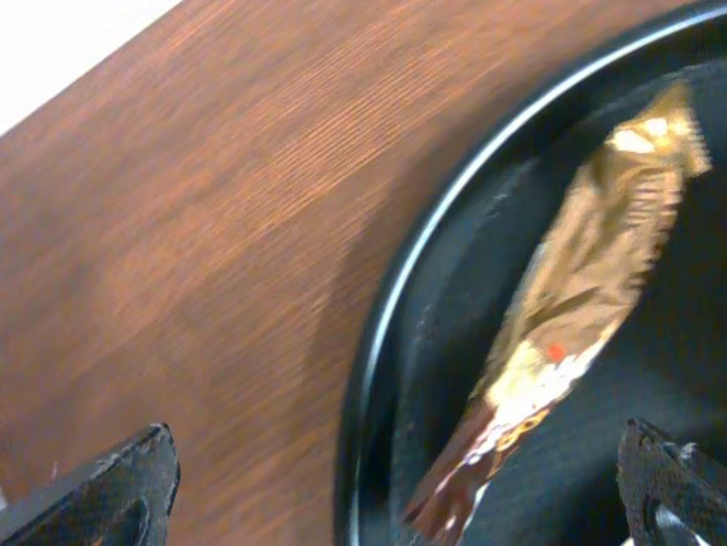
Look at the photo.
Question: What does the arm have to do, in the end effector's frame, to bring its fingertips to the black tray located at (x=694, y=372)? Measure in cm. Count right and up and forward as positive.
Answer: 10.5, -3.6, 7.1

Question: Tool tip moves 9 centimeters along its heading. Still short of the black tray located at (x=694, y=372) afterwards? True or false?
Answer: false

